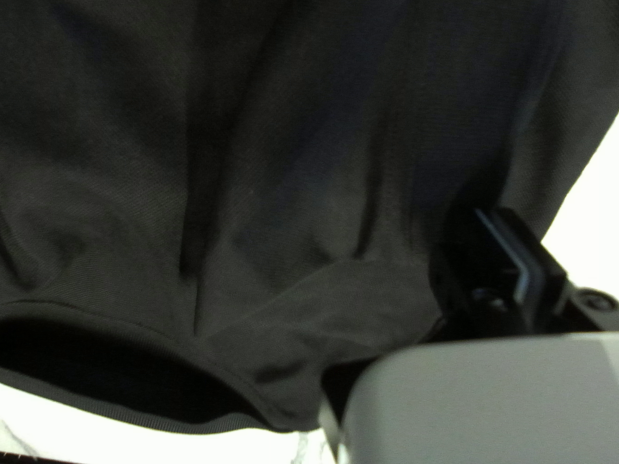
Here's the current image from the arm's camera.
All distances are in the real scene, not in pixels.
Input: how far apart pixel <275, 404> and pixel <151, 109>
Output: 148 mm
Input: Now find how far pixel <384, 97> is from pixel <496, 151>.
Output: 37 mm
Input: does pixel <65, 223> sit further than 70 mm away from the lens
Output: yes
Input: Along the viewing direction, how far away is pixel <384, 97>?
Output: 135 mm
